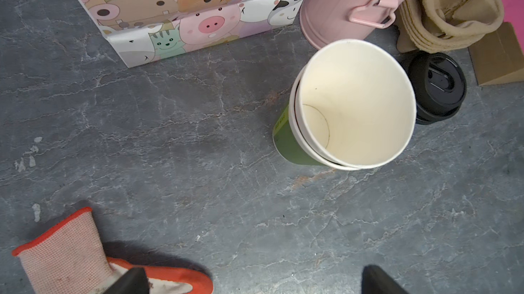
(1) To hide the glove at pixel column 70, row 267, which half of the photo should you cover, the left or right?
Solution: left
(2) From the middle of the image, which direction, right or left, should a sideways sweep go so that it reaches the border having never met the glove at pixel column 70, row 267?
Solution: right
